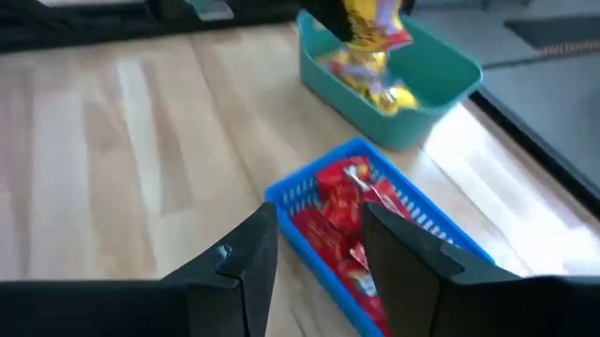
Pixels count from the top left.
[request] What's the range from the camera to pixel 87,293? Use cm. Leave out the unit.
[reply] 3.4
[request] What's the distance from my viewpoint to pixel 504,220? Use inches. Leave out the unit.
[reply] 12.8
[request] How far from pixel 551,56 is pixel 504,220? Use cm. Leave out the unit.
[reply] 290.1
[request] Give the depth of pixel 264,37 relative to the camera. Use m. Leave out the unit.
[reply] 0.463
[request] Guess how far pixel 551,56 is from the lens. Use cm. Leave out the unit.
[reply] 240.2
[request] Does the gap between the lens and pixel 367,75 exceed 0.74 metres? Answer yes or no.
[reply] No.
